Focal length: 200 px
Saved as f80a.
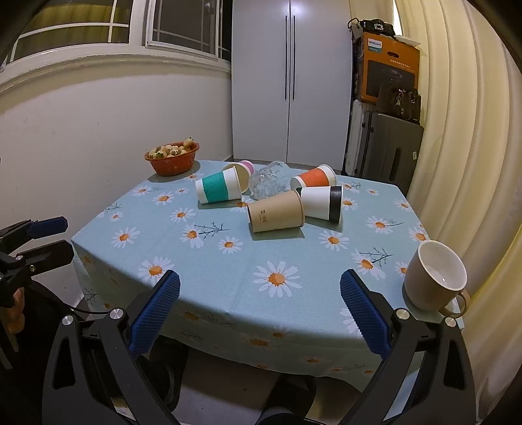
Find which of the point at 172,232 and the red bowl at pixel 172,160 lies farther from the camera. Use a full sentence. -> Measured from the camera, the farther of the point at 172,232 and the red bowl at pixel 172,160 is the red bowl at pixel 172,160.
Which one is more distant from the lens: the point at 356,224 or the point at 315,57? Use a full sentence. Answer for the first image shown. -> Of the point at 356,224 and the point at 315,57, the camera is farther from the point at 315,57.
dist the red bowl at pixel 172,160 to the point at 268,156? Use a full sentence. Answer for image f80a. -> The direct distance between the red bowl at pixel 172,160 and the point at 268,156 works out to 1330 millimeters.
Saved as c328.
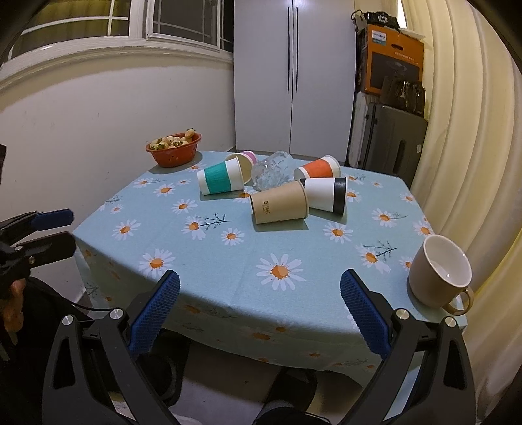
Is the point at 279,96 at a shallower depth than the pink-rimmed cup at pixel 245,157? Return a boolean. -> false
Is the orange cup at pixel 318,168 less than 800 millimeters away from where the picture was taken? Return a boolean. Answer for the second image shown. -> true
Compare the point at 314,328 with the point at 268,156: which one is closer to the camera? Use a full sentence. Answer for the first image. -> The nearer to the camera, of the point at 314,328 and the point at 268,156, is the point at 314,328.
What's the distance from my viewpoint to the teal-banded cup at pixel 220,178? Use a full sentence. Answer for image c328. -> The distance from the camera to the teal-banded cup at pixel 220,178 comes out to 397 millimeters.
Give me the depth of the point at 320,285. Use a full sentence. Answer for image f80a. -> The point at 320,285 sits 258 millimeters from the camera.
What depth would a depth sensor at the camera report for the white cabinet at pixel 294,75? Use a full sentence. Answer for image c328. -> The estimated depth of the white cabinet at pixel 294,75 from the camera is 1282 millimeters.
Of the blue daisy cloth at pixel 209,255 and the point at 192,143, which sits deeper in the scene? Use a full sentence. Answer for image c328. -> Comparing how far the blue daisy cloth at pixel 209,255 and the point at 192,143 are from the camera, the farther is the point at 192,143.
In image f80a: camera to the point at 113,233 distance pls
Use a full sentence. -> Relative to the camera, the point at 113,233 sits at a depth of 343 millimeters.
